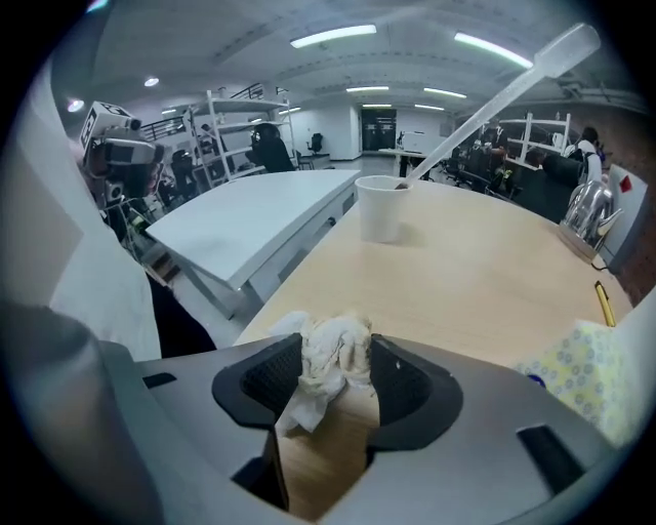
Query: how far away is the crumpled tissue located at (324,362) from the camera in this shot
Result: About 9.5 centimeters from the camera.
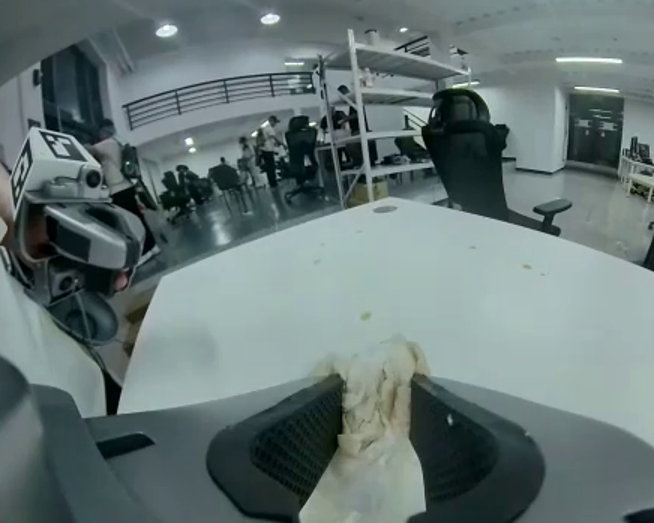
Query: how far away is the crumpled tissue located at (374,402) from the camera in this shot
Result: About 9.5 centimeters from the camera.
